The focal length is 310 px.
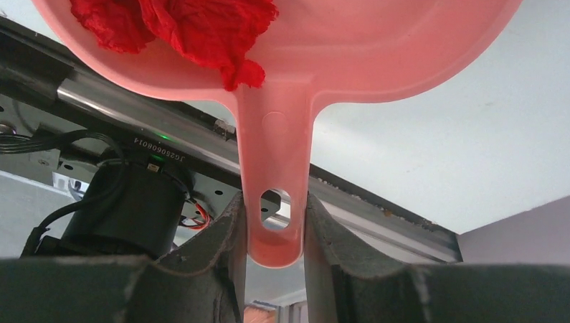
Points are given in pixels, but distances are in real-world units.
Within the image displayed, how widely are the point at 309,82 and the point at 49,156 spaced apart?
21.1 centimetres

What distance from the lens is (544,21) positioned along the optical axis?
0.131 m

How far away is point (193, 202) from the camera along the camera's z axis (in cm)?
25.4

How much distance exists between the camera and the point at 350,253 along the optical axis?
3.11 inches

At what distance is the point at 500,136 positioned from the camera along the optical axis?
18.5cm

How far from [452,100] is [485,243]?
213 mm

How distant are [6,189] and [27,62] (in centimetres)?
16.0

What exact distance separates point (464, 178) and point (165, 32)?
0.216 meters

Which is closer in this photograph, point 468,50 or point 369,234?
point 468,50

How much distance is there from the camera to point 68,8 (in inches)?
3.35

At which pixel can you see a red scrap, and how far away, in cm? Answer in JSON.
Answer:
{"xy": [175, 21], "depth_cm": 8.4}

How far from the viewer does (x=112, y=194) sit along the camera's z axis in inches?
7.29

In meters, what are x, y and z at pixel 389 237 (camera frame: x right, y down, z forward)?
(0.101, 0.073, 0.300)

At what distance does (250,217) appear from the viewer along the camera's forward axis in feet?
0.398

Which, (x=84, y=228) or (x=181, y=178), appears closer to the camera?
(x=84, y=228)

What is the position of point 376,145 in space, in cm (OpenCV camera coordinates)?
(5.9, -1.0, 19.8)

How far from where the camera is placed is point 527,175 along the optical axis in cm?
21.3
